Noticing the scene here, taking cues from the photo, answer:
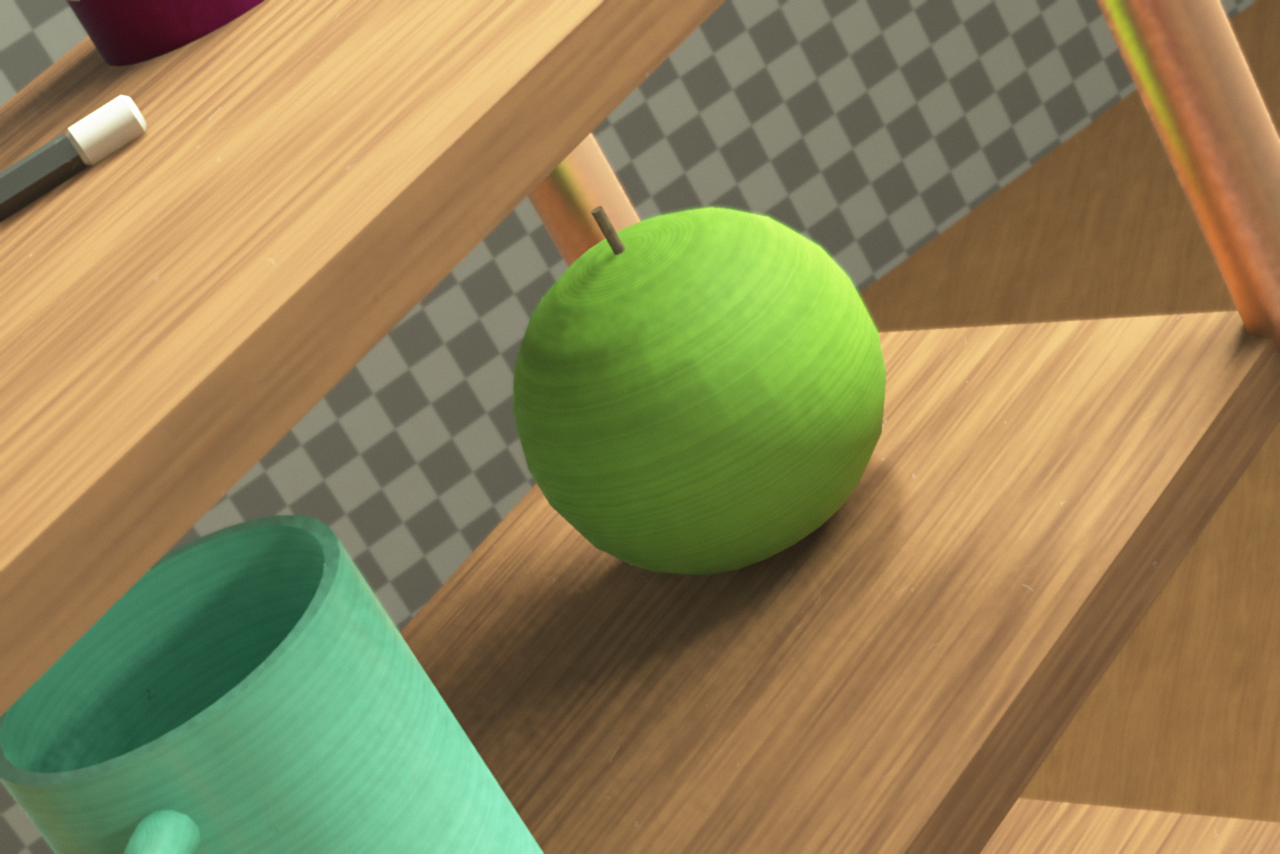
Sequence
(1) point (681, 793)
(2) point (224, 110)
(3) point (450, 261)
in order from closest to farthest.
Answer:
(3) point (450, 261), (2) point (224, 110), (1) point (681, 793)

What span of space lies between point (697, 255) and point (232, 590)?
11.2 cm

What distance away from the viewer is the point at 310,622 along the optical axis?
18.03 inches

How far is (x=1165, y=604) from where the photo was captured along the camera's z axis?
9.884 feet

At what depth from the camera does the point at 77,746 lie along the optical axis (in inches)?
19.74

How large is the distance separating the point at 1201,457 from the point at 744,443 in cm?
8.7

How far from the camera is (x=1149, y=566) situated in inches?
20.36

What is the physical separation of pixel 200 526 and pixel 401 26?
3259mm

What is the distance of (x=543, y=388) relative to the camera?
21.48 inches

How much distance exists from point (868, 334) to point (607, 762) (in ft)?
0.327

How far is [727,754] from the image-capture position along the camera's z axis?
0.518m

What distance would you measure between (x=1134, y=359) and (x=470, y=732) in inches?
6.15

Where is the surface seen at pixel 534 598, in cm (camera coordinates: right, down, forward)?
(-2.3, 3.7, 60.5)

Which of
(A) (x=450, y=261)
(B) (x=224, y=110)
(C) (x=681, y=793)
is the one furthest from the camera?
(C) (x=681, y=793)

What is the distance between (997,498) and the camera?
1.795 ft

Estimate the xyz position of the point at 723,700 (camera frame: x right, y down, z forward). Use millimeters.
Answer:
(16, 53, 534)

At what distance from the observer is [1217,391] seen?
54.1 cm

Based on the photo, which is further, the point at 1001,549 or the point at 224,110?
the point at 1001,549

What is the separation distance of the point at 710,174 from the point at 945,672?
3.392 m

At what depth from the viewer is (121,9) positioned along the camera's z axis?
20.57 inches

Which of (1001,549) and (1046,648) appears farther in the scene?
(1001,549)

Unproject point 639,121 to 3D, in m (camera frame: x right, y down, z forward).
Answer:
(-0.001, -0.420, 3.809)

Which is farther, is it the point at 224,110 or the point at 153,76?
the point at 153,76
